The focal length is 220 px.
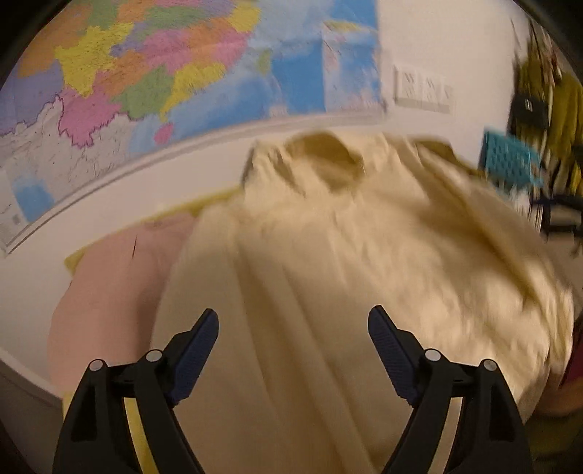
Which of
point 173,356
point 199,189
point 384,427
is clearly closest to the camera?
point 173,356

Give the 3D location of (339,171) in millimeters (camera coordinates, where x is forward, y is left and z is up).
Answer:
(296, -62, 105)

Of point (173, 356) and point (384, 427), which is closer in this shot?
point (173, 356)

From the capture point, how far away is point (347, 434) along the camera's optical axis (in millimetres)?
124

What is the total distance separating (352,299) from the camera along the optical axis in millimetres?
207

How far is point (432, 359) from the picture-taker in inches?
2.55

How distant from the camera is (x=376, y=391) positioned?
0.477 ft

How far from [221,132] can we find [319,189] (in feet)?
0.525

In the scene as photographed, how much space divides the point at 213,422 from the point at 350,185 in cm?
32.4

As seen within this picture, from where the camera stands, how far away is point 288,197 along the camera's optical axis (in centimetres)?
31.2

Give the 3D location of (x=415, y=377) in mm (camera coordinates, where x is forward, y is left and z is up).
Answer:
(62, -43, -46)

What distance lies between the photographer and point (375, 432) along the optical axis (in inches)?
4.70

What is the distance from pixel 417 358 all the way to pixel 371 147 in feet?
0.924

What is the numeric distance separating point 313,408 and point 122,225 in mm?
337

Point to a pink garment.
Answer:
[109,284]

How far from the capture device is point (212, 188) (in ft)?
0.991

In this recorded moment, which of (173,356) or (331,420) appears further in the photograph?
(331,420)

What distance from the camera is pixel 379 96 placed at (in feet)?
1.082
